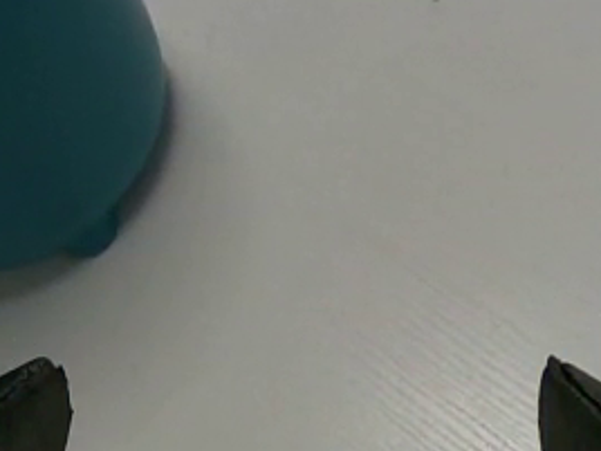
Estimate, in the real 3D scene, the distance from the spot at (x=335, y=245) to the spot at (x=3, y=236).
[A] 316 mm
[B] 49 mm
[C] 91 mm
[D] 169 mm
[D] 169 mm
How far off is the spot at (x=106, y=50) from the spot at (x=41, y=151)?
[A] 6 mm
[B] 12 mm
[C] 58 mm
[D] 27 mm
[C] 58 mm
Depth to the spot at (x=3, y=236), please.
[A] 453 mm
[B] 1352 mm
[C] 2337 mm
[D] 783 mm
[A] 453 mm
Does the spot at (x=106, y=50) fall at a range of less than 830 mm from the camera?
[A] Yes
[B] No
[A] Yes
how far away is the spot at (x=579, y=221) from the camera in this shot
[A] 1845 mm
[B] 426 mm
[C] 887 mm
[B] 426 mm
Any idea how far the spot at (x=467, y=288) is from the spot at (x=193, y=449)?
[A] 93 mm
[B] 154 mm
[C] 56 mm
[B] 154 mm
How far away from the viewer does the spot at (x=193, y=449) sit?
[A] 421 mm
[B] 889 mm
[A] 421 mm
